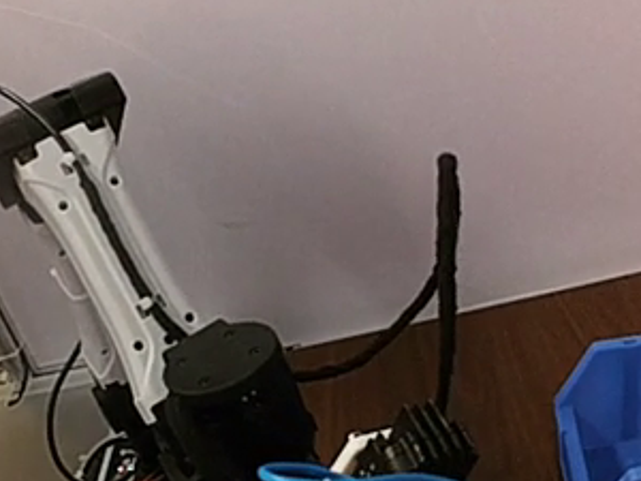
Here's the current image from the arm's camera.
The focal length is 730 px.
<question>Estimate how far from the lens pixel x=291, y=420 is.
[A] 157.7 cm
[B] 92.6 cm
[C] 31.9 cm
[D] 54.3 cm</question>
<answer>C</answer>
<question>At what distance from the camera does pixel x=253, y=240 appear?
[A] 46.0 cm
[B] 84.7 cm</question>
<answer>B</answer>
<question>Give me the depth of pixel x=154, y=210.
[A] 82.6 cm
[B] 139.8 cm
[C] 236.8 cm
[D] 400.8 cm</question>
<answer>A</answer>
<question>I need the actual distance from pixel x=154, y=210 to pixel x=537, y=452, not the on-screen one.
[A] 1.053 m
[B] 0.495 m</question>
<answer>B</answer>
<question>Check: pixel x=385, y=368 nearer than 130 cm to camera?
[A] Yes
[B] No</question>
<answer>A</answer>
